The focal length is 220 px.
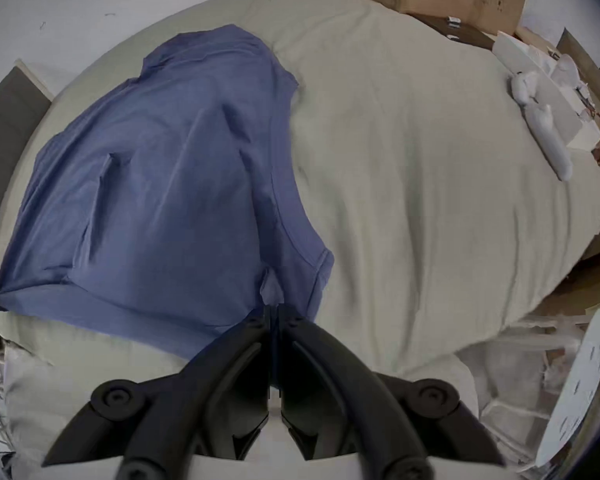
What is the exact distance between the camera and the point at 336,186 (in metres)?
0.172

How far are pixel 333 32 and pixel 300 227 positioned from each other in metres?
0.342

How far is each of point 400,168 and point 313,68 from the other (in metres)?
0.170

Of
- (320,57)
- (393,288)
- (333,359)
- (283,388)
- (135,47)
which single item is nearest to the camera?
(333,359)

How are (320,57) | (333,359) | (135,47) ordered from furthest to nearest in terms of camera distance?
(135,47) > (320,57) > (333,359)

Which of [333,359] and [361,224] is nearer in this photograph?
[333,359]

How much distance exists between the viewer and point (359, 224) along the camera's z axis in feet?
0.533

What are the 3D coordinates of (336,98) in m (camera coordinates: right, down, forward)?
(0.042, -0.146, 0.201)

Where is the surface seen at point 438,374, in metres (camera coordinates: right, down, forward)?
(0.106, 0.102, 0.129)

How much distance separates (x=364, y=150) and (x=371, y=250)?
0.291 ft

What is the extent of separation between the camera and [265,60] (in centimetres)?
22.5

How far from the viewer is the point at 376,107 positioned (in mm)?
195

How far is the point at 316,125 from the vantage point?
0.627 ft

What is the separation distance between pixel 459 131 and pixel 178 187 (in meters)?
0.293

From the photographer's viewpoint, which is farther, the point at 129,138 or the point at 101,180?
the point at 129,138

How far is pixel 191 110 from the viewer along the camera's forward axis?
0.211m

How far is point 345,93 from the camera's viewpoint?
0.666 ft

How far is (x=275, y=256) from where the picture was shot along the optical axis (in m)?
0.165

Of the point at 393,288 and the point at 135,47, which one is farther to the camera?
the point at 135,47

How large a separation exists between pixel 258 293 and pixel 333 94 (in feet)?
0.696

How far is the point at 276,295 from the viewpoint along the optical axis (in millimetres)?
160

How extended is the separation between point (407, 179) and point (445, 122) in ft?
0.333

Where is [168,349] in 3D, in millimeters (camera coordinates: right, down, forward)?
(-107, 96, 152)
